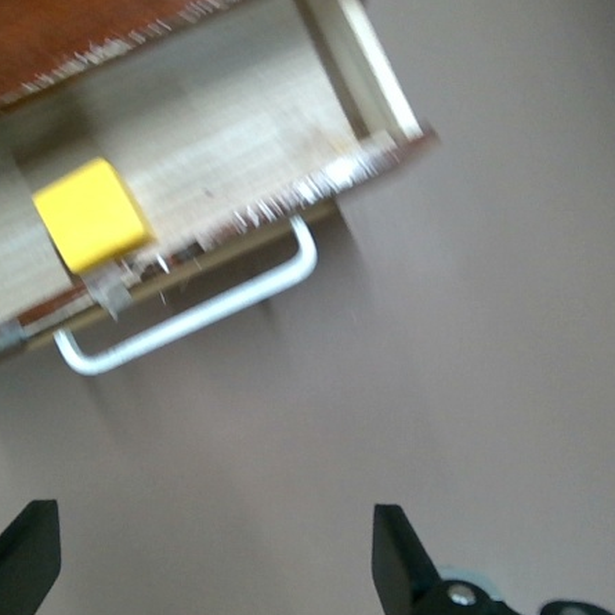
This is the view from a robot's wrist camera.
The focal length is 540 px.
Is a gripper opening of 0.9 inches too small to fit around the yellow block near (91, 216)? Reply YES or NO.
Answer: YES
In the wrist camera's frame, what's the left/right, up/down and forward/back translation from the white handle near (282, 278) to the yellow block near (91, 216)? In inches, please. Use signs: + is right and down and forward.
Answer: [-4.3, -1.3, -0.8]
